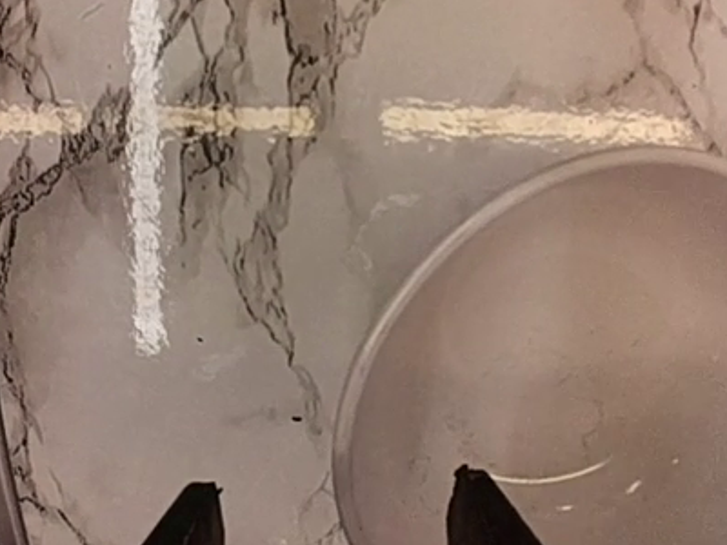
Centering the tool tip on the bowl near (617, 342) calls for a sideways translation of 7 centimeters right.
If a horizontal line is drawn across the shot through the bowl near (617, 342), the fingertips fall below it.
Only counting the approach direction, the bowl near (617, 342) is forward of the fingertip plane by 5 centimeters.
